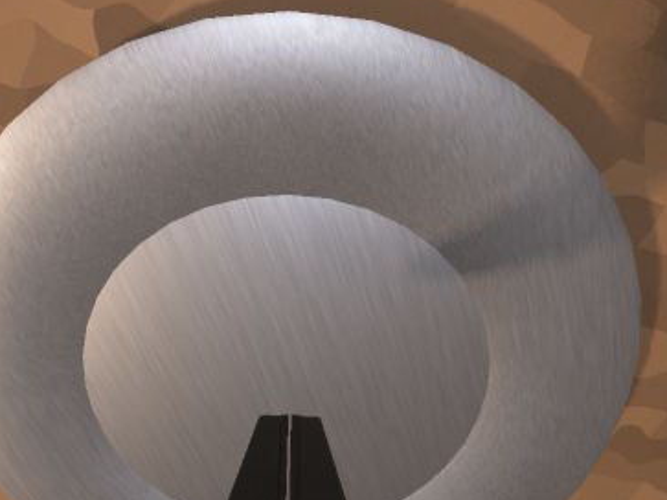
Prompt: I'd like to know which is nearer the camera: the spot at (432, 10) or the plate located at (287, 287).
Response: the spot at (432, 10)

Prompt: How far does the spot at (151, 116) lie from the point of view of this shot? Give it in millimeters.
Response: 143 millimeters

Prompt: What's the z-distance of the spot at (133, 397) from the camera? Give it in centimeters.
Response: 18.5 centimeters

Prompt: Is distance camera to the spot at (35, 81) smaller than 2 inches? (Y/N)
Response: N

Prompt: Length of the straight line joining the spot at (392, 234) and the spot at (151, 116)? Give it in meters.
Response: 0.072 meters

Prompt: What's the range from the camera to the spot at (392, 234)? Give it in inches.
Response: 6.6 inches

